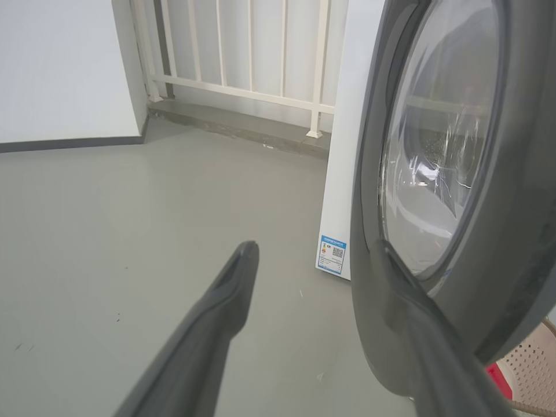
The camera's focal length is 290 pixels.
**Question:** Along the viewing direction, how far away is point (x=336, y=192)?
**Answer:** About 0.65 m.

**Question:** How far are point (x=336, y=192) and point (x=230, y=179) from each other?
**Answer:** Looks like 0.73 m.

**Question:** What is the depth value of point (x=253, y=353)?
**Answer:** It's 0.63 m away.

**Question:** Report the point-to-point distance between point (x=88, y=80) and point (x=253, y=353).
**Answer:** I get 1.43 m.

**Question:** From point (x=112, y=134), how far is point (x=44, y=391)?
**Answer:** The distance is about 1.24 m.

**Question:** Where along the depth axis is point (x=44, y=391), counting from the camera?
**Answer:** 0.58 m.

**Question:** between point (x=112, y=134) and point (x=81, y=178) which is further from camera
**Answer:** Point (x=112, y=134) is more distant.

**Question:** What distance is point (x=230, y=179) from the camera at?
**Answer:** Roughly 1.29 m from the viewpoint.

